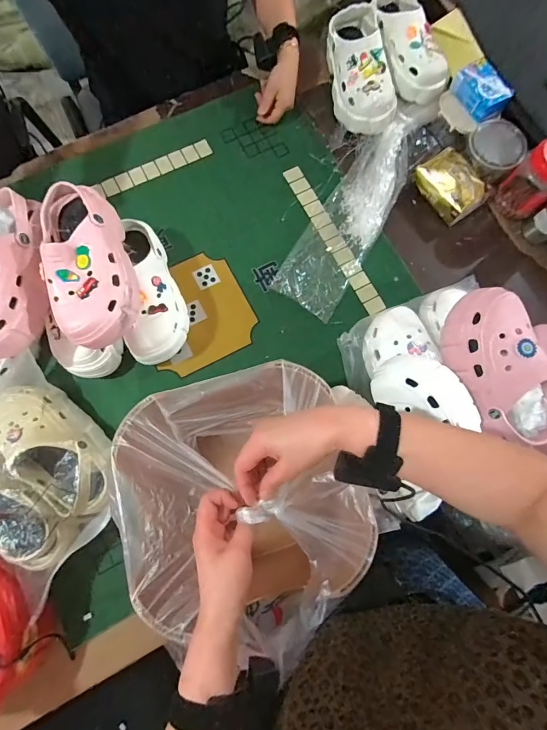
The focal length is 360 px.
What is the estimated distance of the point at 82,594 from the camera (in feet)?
2.06

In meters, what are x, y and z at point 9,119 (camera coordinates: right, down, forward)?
(-0.764, -0.710, 1.051)

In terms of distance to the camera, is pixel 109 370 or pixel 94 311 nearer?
pixel 94 311

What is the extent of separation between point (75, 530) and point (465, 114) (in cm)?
109.9

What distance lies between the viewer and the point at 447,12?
78.8cm

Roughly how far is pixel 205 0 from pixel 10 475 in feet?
3.42

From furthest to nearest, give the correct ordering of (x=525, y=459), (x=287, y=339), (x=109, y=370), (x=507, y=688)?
(x=287, y=339), (x=109, y=370), (x=525, y=459), (x=507, y=688)

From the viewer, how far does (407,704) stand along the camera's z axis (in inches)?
10.04

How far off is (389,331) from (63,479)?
60.7 centimetres

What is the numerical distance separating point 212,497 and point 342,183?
0.69 meters

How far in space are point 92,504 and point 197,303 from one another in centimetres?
40.3

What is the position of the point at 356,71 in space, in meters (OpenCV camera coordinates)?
(0.174, -0.614, 0.762)

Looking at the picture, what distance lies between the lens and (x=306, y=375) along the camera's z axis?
0.48 metres

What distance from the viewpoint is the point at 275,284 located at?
0.75m

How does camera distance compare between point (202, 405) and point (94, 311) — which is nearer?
point (202, 405)

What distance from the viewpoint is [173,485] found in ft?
1.50

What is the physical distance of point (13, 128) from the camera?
42.28 inches

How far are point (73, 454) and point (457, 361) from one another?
613 millimetres

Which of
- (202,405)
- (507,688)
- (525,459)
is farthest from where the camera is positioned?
(202,405)

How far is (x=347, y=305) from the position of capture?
74.6cm

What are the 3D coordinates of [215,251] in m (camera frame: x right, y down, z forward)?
(-0.121, -0.237, 0.760)

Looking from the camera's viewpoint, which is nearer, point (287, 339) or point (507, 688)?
point (507, 688)

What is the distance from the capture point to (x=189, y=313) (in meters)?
0.73
